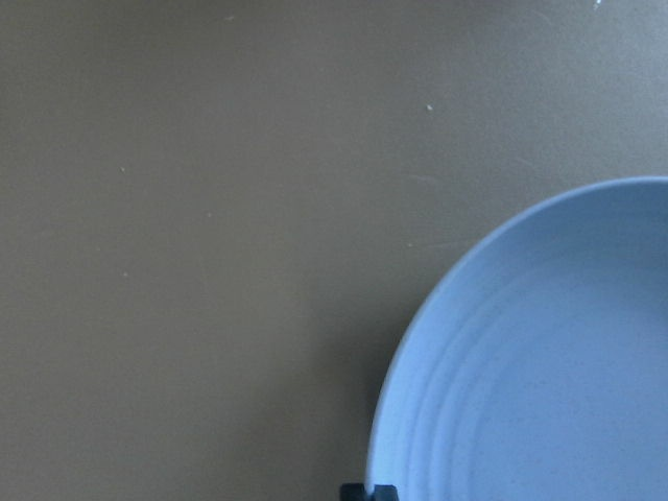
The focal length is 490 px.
For this image, determine the depth of the point at 80,437. I need it in centimetres.
21.8
From this vantage point, how far off is the point at 634,281? I need it in centimetres.
22.4
Which object, the point at 514,457 or the point at 305,215, has more distance to the camera?
point at 305,215
How far off is the point at 483,150 from whoever took this picture? I need it in centimetres.
30.3
Can you see whether the point at 425,85 or the point at 191,344 is farther from the camera?
point at 425,85
In the actual world, the point at 483,150 is how far from the point at 514,457? I need it in centimetres.
17.9
How far off is the point at 191,344 from the point at 425,85? I need it in centimetres.
20.2
